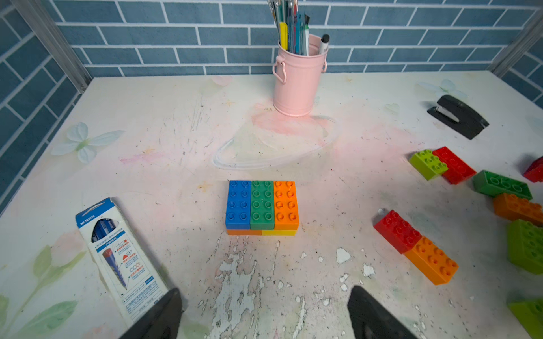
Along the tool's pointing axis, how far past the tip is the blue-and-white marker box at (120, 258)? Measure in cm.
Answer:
Around 10.9 centimeters
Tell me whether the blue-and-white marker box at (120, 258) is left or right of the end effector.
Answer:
Left
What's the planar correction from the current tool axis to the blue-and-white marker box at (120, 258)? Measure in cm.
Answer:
Left 18.0 centimeters and down 9.9 centimeters
